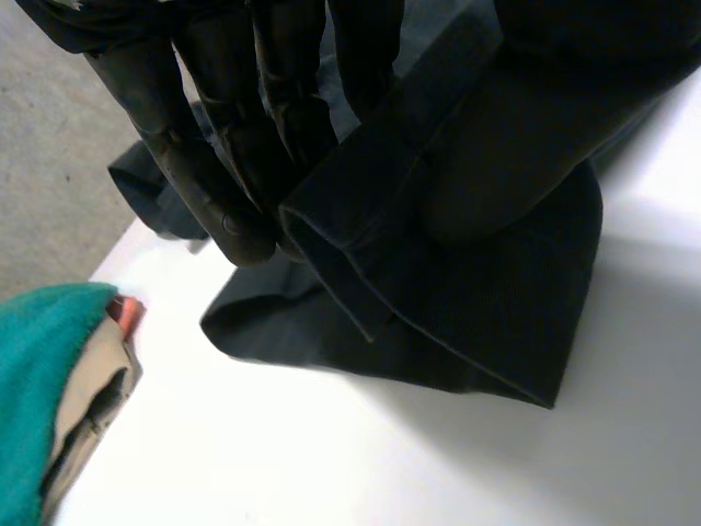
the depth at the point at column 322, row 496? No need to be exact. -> about 6 inches
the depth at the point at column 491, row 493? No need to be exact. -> about 5 inches
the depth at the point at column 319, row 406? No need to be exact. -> about 7 inches
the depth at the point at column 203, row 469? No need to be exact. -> about 8 inches
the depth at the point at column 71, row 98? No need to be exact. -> about 23 inches
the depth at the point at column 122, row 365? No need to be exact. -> about 13 inches
